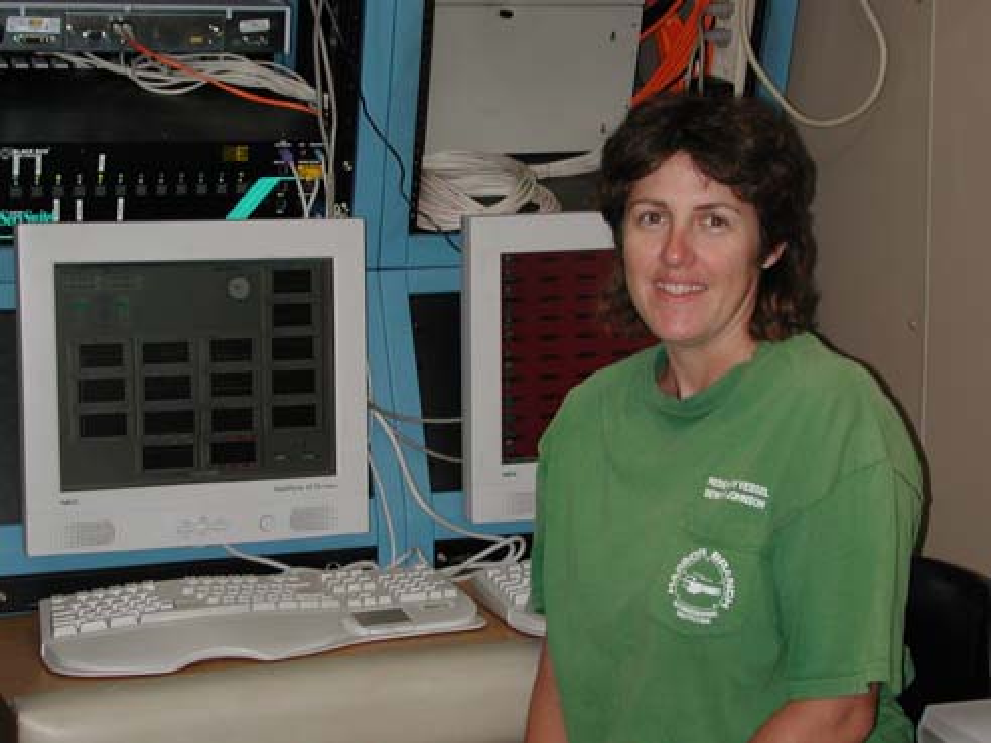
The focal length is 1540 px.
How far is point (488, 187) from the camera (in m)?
2.34
